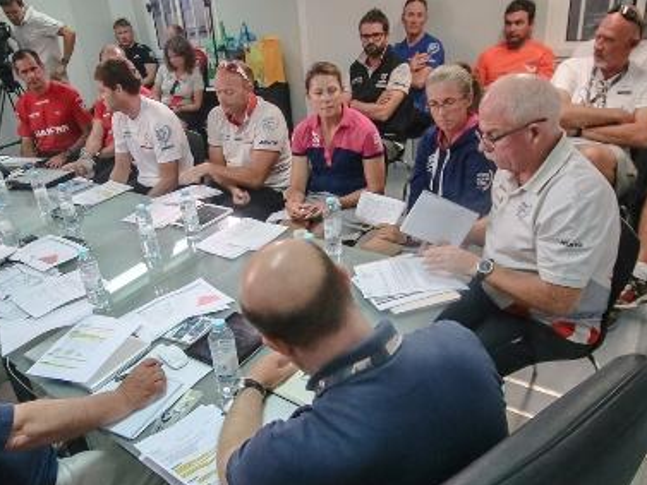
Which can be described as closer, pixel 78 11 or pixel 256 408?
pixel 256 408

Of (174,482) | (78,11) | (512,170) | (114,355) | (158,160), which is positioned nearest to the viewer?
(174,482)

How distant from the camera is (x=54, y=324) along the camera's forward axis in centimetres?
165

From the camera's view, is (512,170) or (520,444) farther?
(512,170)

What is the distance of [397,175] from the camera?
175 inches

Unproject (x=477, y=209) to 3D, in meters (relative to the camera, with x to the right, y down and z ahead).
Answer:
(0.61, -0.12, 2.29)

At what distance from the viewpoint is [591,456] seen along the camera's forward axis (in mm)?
682

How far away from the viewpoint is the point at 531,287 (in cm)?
171

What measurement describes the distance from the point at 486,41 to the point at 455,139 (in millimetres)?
3080

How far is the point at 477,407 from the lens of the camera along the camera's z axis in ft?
2.91

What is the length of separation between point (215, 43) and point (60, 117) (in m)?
2.74

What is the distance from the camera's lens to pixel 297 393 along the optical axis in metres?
1.29

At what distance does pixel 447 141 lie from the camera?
230 cm

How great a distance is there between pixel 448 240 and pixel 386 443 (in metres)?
1.25

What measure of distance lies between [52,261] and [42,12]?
5.25 metres

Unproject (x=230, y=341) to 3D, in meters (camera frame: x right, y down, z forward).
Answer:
(-0.24, 0.26, 1.39)

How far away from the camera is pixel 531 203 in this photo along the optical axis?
1.74m

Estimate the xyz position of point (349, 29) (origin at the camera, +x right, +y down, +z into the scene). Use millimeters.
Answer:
(225, -2061, 5571)

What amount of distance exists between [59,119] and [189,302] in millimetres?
3019

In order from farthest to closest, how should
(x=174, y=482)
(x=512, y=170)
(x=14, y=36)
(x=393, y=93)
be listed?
(x=14, y=36) → (x=393, y=93) → (x=512, y=170) → (x=174, y=482)

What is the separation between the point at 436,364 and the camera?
2.89 ft

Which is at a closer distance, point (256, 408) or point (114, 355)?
point (256, 408)

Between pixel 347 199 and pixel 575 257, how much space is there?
1288mm
